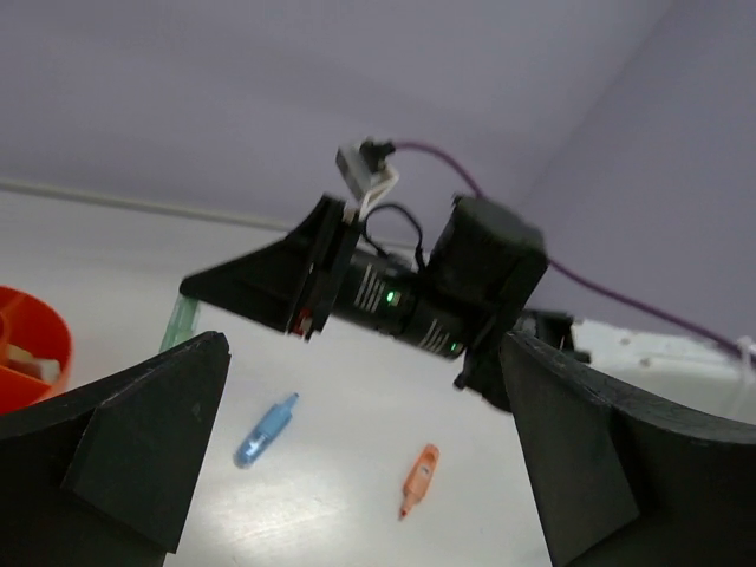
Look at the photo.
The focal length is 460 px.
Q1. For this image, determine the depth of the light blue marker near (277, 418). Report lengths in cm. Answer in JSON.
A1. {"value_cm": 52.9}

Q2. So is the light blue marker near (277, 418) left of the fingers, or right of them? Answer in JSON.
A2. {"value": "left"}

